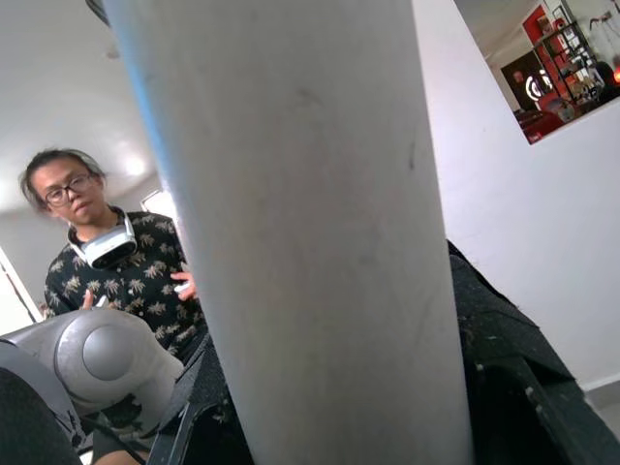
camera proximity the spot at 522,342 vs the patterned dark shirt near 127,281: The spot at 522,342
the spot at 50,174 depth (from camera): 102.2 centimeters
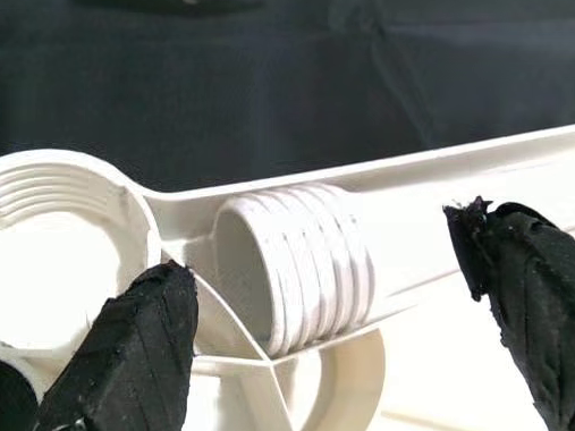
camera proximity the spot at 107,117 vs the empty corner socket near 34,248: The empty corner socket near 34,248
the loose table leg near 294,271 depth (from camera): 11.8 centimeters
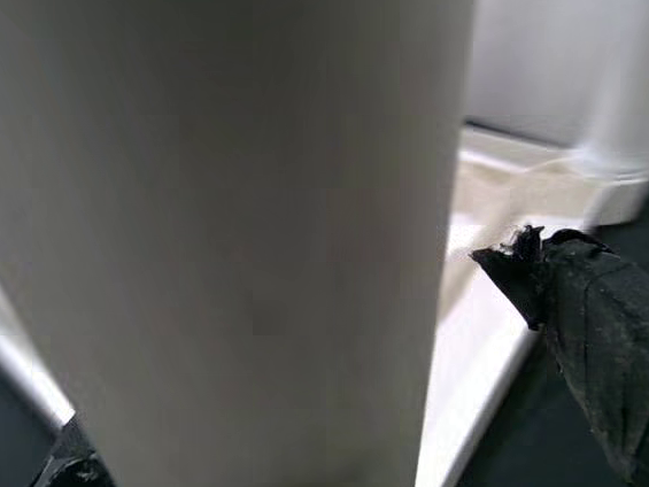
camera proximity the spot at 273,10 vs the spot at 636,411: The spot at 273,10
the leg near 236,232 depth (from camera): 4.7 centimeters
